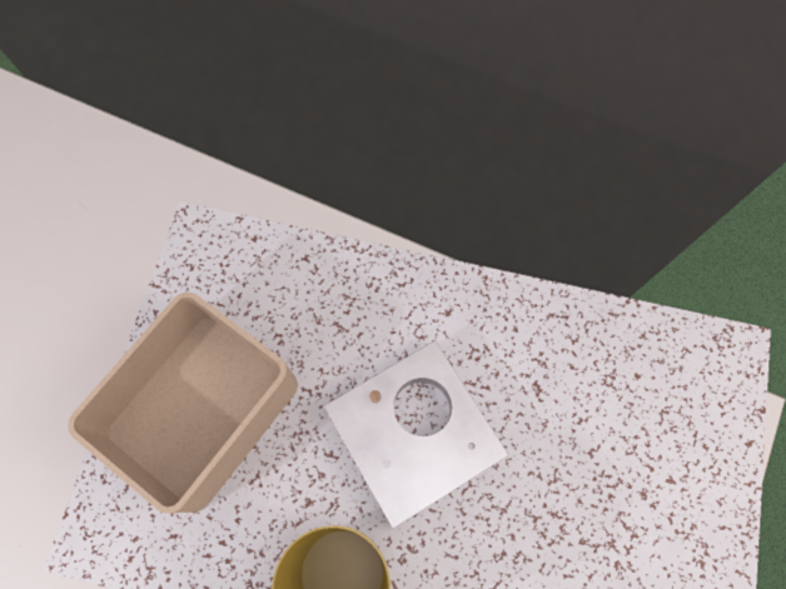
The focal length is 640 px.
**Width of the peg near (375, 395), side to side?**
around 1 cm

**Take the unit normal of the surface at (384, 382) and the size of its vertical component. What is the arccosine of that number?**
around 0 degrees

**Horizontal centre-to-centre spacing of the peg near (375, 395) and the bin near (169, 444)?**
around 15 cm

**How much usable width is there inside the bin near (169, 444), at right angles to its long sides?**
around 10 cm

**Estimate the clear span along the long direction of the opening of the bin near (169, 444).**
around 13 cm

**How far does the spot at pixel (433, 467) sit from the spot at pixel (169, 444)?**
around 21 cm

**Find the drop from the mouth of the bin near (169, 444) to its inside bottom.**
around 6 cm

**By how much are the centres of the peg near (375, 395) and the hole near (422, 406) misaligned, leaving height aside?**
around 4 cm

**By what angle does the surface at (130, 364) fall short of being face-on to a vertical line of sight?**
around 89 degrees

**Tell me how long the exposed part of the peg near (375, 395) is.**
around 1 cm

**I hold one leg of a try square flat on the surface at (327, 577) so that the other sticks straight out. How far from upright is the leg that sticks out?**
around 0 degrees

